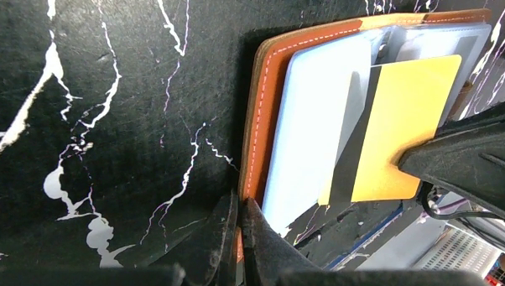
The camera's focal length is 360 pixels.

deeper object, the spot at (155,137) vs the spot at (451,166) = The spot at (451,166)
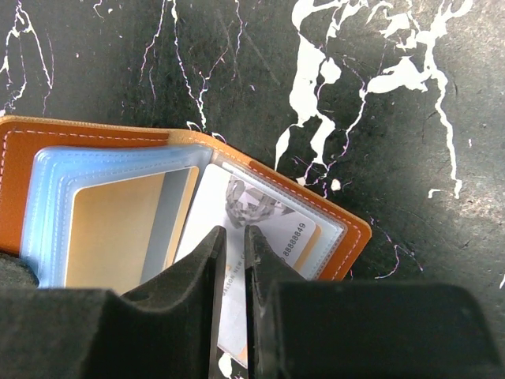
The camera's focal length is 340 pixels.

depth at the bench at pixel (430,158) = 12.2 cm
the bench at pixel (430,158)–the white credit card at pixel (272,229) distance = 6.6 cm
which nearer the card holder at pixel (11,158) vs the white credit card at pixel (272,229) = The card holder
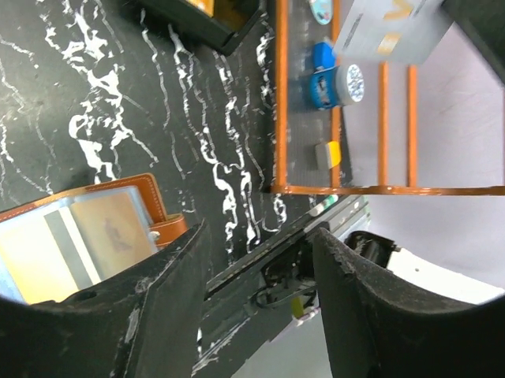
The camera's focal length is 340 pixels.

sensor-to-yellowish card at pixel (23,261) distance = 25.8 cm
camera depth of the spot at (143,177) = 28.6 cm
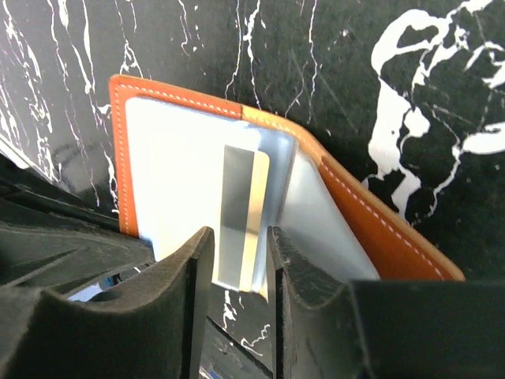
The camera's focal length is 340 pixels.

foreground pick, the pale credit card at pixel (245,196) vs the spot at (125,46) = The pale credit card at pixel (245,196)
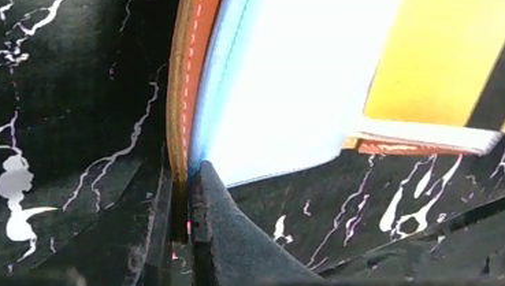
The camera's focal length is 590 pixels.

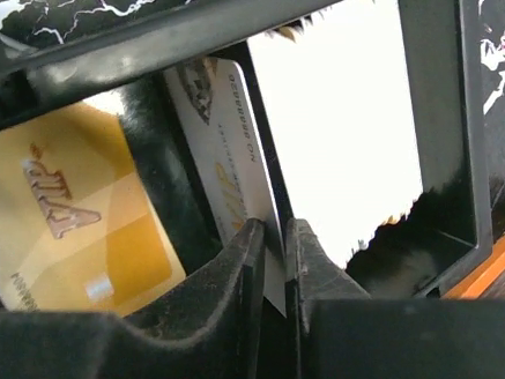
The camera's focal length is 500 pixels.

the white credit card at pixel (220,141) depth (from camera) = 15.9 cm
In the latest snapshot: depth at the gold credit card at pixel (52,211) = 14.7 cm
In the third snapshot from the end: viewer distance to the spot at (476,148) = 9.6 cm
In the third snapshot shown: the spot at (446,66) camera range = 60.1 cm
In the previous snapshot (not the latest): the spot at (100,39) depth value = 12.9 cm
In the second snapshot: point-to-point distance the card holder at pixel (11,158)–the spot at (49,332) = 8.9 cm
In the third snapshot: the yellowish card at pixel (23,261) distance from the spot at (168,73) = 22.7 cm
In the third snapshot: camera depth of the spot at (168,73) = 37.2 cm
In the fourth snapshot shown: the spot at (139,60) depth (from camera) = 18.5 cm
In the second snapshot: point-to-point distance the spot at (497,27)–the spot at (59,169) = 14.0 cm
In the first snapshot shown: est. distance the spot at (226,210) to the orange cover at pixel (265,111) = 3.5 cm
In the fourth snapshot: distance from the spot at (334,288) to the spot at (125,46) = 17.4 cm
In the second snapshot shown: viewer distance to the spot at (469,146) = 11.6 cm
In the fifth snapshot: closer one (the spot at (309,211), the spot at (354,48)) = The spot at (354,48)
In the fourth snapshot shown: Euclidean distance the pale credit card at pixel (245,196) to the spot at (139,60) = 10.3 cm
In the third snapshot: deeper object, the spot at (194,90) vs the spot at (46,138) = The spot at (194,90)
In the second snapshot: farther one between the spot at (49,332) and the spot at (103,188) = The spot at (103,188)
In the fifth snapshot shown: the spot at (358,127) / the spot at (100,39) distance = 8.4 cm
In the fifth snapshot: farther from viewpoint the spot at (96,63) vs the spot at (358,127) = The spot at (358,127)
